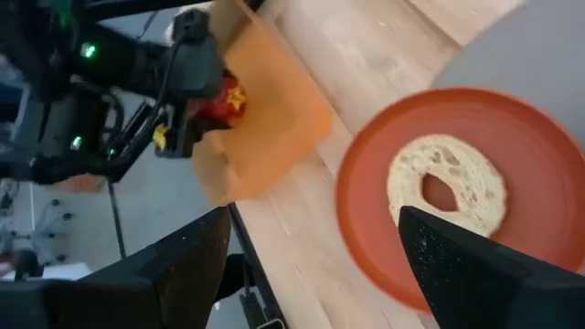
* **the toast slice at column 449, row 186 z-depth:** 263 millimetres
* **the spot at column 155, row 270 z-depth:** 60 millimetres
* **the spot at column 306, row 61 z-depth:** 399 millimetres
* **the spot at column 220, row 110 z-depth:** 408 millimetres
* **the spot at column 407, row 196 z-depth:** 275 millimetres
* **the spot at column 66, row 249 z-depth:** 2825 millimetres
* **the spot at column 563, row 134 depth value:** 214 millimetres
